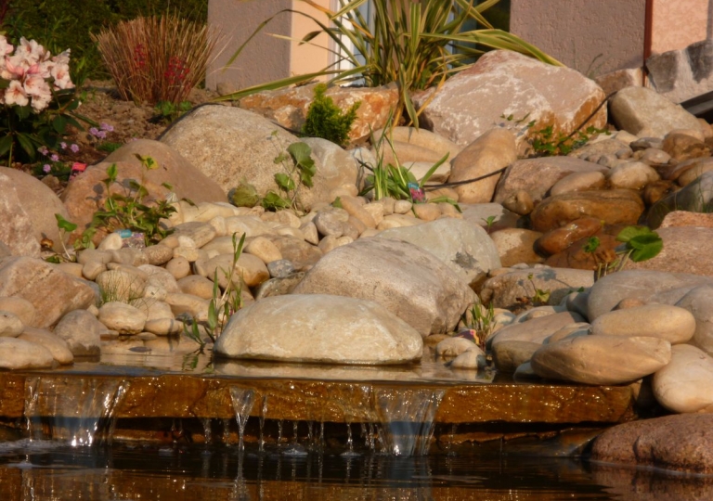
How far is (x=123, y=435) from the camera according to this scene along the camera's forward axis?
4.33m

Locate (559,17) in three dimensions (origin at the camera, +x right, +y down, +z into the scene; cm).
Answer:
(229, -264, 1160)

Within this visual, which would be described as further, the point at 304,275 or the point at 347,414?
the point at 304,275

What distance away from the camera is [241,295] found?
6.59 meters

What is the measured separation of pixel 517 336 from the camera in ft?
17.7

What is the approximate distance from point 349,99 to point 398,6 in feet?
3.78

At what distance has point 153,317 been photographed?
6.17 metres

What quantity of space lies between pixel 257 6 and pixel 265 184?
18.0 feet

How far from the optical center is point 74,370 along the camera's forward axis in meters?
4.55

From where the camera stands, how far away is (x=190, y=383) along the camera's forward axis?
427 cm

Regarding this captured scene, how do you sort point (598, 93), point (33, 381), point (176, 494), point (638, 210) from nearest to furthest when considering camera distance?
point (176, 494) < point (33, 381) < point (638, 210) < point (598, 93)

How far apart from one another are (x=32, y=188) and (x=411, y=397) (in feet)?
12.7

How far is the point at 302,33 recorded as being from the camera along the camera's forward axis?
12820 mm

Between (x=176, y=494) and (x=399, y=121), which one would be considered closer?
(x=176, y=494)

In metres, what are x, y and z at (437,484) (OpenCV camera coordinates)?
(0.29, 0.84, 3.67)

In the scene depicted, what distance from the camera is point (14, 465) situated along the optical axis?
3.75 meters

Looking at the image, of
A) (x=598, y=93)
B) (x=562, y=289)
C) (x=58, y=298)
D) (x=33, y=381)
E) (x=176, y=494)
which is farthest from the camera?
(x=598, y=93)

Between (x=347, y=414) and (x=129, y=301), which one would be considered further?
(x=129, y=301)

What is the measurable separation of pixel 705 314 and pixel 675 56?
21.7 ft

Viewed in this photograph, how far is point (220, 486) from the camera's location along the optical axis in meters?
3.52

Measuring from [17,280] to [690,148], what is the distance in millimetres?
6205

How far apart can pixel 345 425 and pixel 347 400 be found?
14 centimetres

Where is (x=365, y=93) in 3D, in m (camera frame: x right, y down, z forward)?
(0.09, -1.58, 10.31)
